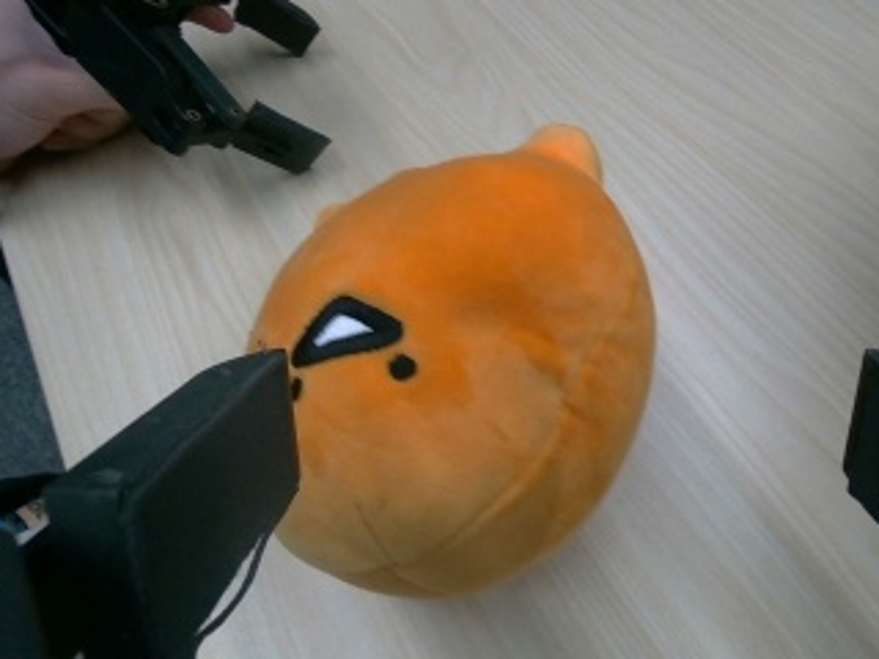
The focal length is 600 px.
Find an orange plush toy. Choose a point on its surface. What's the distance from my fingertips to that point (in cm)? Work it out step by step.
Where the fingertips would meet: pixel (565, 364), depth ≈ 11.2 cm
Orange plush toy: pixel (457, 314), depth ≈ 14.1 cm
Forward = object depth - fingertip depth = 14.1 - 11.2 = 2.9 cm
Right of the fingertips ≈ -2.3 cm
Down from the fingertips ≈ -1.0 cm
Straight-line distance = √(forward² + right² + down²) = √(2.9² + (-2.3)² + (-1.0)²) = 3.8 cm
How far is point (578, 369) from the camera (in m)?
0.150
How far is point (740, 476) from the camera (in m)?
0.233
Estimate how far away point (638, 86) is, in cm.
34.7
